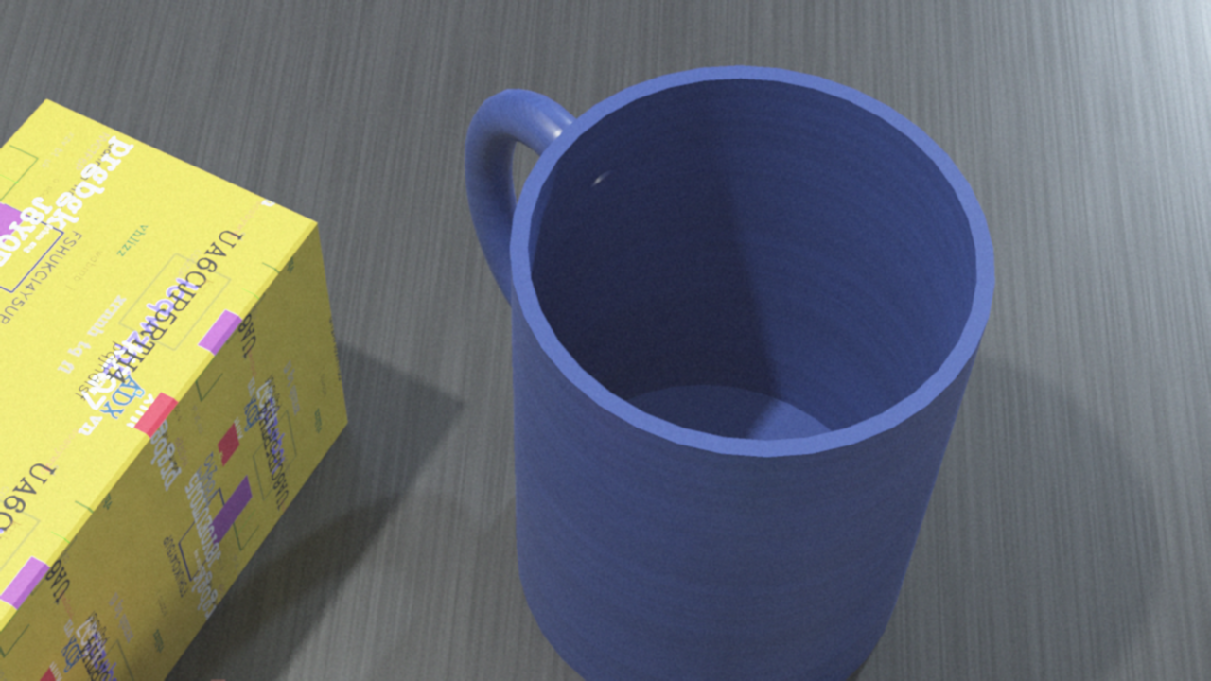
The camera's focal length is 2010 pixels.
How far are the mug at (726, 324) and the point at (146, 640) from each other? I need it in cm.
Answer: 13.6 centimetres.
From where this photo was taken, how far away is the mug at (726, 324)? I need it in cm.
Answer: 42.7 centimetres.
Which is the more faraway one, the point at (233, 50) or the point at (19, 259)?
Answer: The point at (233, 50).
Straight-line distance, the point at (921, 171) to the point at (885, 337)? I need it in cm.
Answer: 5.1 centimetres.
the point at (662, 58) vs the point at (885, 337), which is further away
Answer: The point at (662, 58).
